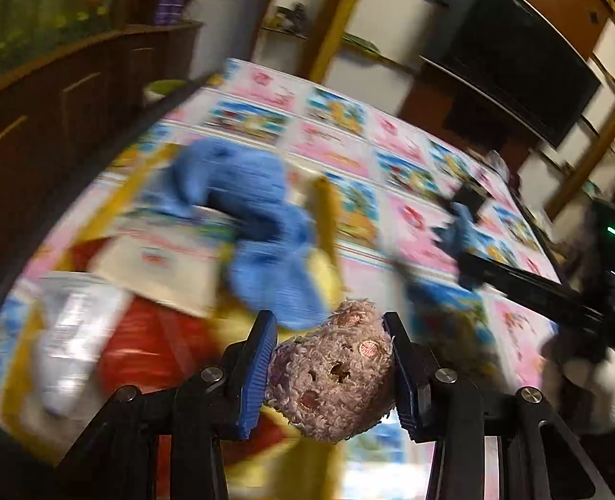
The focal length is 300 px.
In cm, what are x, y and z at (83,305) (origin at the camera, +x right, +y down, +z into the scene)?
(-11.0, 2.7, 11.3)

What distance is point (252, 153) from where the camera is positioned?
0.202 m

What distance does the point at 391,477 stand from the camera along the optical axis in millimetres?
154

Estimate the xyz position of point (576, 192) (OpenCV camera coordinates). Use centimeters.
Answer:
(216.8, -47.5, 163.5)

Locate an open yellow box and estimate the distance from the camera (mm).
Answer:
(326, 232), 249 mm

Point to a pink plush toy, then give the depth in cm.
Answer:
(333, 379), 9.0 cm

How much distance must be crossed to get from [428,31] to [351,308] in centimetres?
175.4

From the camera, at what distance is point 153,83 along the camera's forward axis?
1064 mm

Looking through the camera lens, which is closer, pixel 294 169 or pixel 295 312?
pixel 295 312

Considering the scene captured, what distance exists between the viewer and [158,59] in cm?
106.4

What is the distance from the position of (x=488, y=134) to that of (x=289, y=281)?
1.994 m

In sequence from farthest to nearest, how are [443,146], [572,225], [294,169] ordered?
[572,225], [443,146], [294,169]

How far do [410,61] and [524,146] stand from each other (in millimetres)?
1027

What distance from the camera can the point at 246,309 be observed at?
6.35 inches

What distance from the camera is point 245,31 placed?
1.282 meters

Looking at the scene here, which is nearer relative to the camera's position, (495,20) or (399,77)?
(495,20)

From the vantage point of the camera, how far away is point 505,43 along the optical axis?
3.413ft

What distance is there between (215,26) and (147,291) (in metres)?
1.748

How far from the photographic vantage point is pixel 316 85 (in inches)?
22.70
